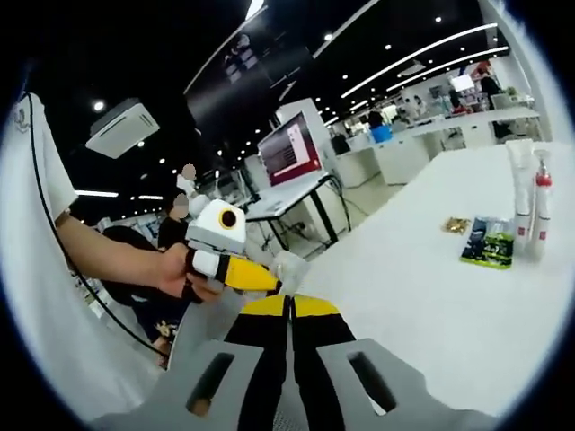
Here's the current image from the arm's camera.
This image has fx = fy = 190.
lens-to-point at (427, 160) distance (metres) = 2.221
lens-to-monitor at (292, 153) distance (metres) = 0.697
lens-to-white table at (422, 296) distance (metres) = 0.231
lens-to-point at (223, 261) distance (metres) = 0.164
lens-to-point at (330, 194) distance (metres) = 2.197
